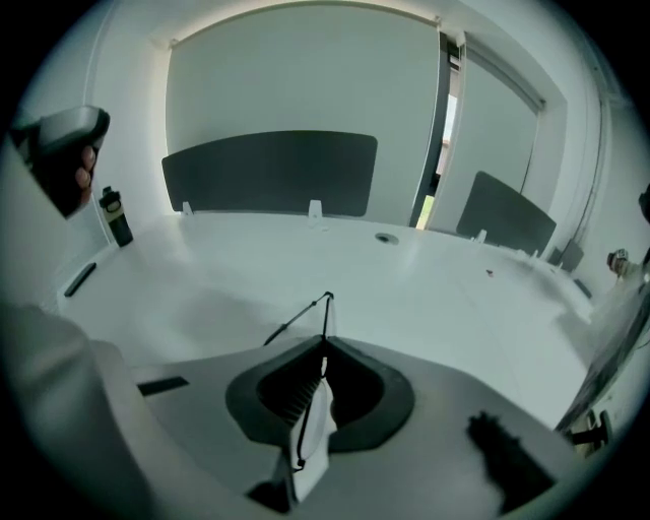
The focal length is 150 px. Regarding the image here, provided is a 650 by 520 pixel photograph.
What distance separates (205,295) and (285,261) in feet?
0.494

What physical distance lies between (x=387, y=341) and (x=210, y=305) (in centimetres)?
24.9

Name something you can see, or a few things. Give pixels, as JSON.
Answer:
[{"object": "glasses", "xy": [326, 312]}, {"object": "lens", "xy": [312, 432]}]

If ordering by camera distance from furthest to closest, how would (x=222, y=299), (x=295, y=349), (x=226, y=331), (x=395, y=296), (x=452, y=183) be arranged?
1. (x=452, y=183)
2. (x=395, y=296)
3. (x=222, y=299)
4. (x=226, y=331)
5. (x=295, y=349)

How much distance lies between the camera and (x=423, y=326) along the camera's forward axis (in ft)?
0.608

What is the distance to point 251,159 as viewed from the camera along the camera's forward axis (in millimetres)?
387

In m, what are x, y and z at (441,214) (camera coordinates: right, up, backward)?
(0.581, 0.225, -0.650)

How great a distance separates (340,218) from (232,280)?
1.199 feet

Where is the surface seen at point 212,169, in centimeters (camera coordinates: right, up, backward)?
(-37.6, 30.2, -40.1)

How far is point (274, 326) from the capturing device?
0.179m

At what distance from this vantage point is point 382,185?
58.0 cm

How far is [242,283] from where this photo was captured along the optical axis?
0.758 feet

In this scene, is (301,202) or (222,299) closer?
(222,299)

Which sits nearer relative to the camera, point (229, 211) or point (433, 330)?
point (433, 330)

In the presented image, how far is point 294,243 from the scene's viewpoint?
0.343 metres

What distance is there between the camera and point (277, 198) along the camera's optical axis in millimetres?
457

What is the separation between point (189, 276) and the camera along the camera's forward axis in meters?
0.230

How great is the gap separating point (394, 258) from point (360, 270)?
9.8 cm
